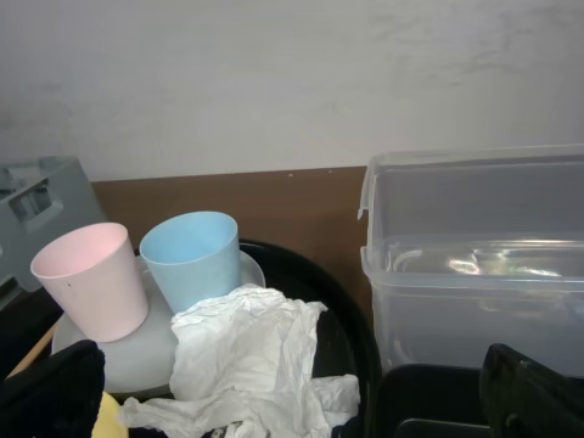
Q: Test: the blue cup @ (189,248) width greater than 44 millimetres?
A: Yes
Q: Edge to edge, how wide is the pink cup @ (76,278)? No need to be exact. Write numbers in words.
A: Sixty-nine millimetres
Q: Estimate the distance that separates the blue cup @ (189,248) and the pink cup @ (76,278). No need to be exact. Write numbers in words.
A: Ninety-one millimetres
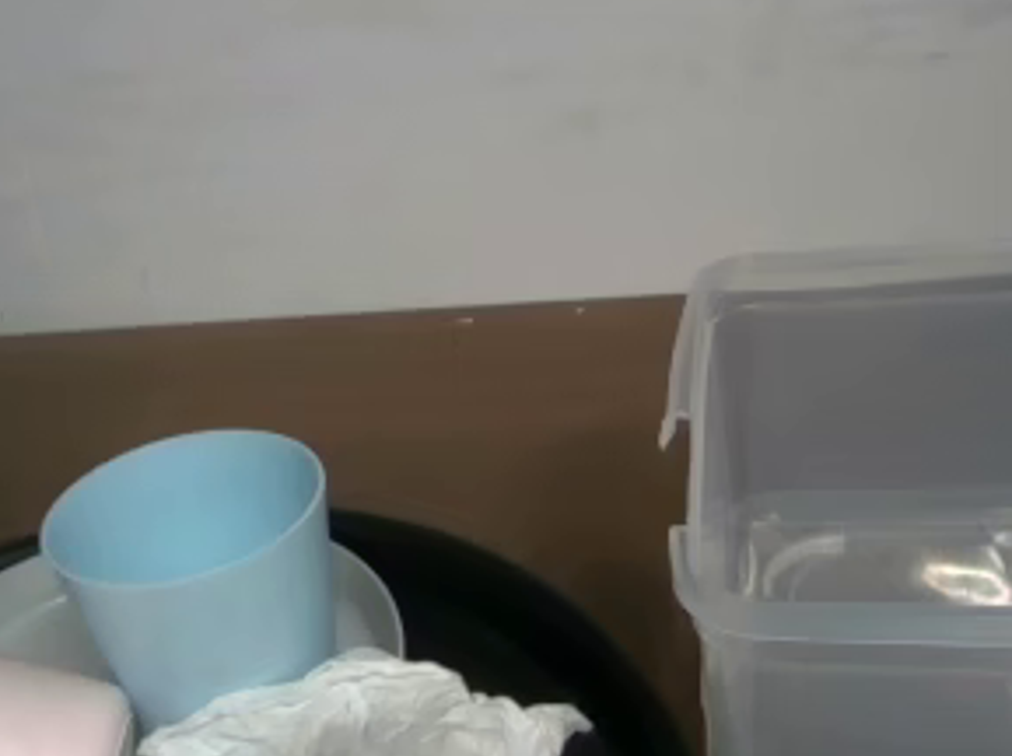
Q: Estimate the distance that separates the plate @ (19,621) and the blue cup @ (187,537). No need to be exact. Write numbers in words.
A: One hundred five millimetres
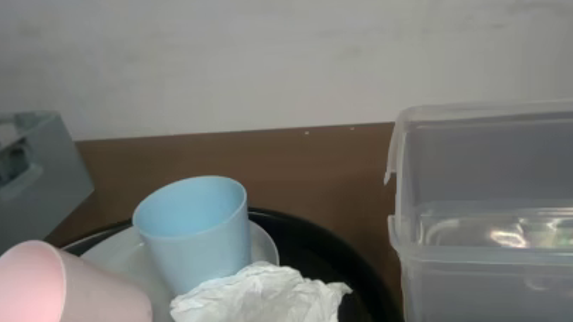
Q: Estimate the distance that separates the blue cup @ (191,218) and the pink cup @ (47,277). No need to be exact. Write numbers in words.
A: One hundred four millimetres
